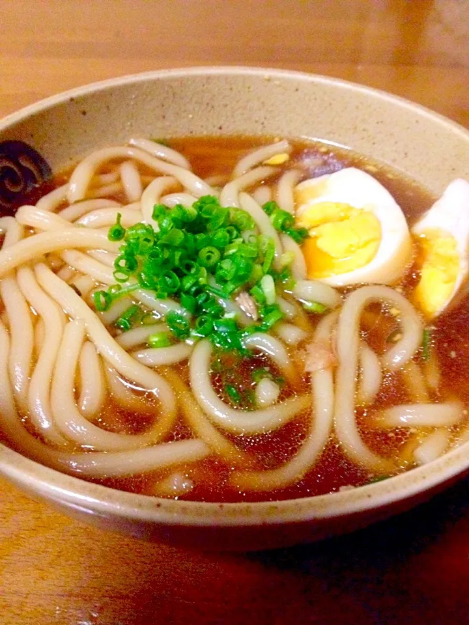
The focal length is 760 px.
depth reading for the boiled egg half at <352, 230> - 268 millimeters.
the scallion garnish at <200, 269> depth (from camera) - 244 millimeters.
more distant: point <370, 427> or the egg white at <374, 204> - The egg white at <374, 204>.
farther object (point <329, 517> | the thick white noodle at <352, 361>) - The thick white noodle at <352, 361>.
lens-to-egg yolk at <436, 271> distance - 261 millimeters.
